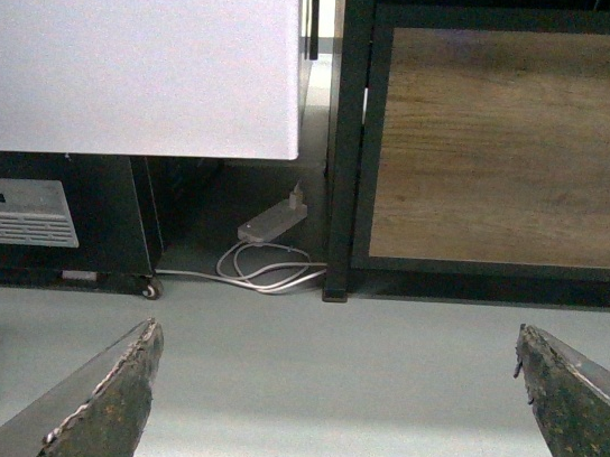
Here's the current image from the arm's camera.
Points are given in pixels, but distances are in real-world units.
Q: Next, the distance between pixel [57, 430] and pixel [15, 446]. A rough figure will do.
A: 5 mm
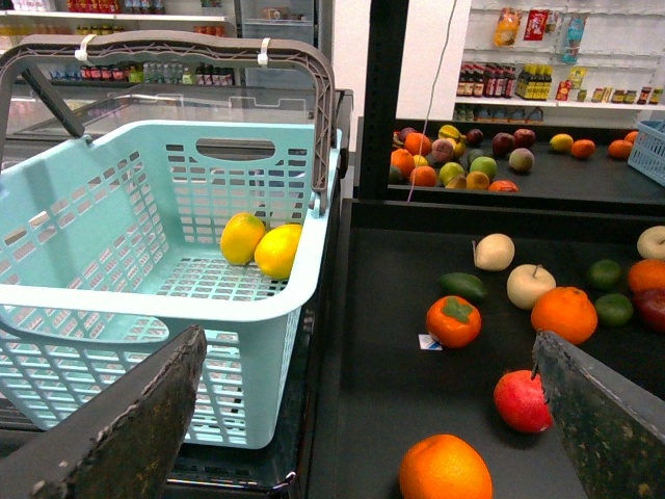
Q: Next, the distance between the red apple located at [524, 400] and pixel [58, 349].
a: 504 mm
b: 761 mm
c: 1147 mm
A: a
